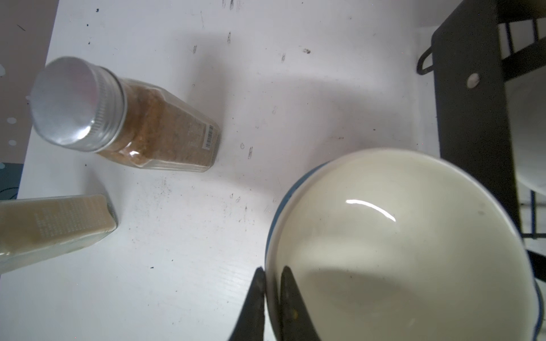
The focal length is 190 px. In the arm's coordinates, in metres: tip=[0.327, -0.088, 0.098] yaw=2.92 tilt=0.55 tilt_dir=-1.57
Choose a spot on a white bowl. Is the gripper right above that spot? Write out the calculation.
White bowl: at (397, 242)
Going straight down, the gripper lands at: (283, 230)
Gap right in the image ≈ 0.069 m
Gap up in the image ≈ 0.011 m (measured parallel to the ground, though from here the point appears below the landing spot)
Image right, in the arm's axes = (cos(yaw), sin(yaw)) = (cos(2.92), sin(2.92)) = (-0.976, 0.220)
Image up, in the arm's axes = (-sin(yaw), cos(yaw)) = (-0.220, -0.976)
Move = gap right × image right + gap up × image up = 0.069 × (-0.976, 0.220) + 0.011 × (-0.220, -0.976) = (-0.070, 0.004) m
Target = tip + move = (0.327, -0.088) + (-0.070, 0.004) = (0.257, -0.084) m
Distance to move = √((-0.070)² + 0.004²) = 0.070 m
Lined up (within 0.02 m)? 0.070 ≥ 0.02, so no
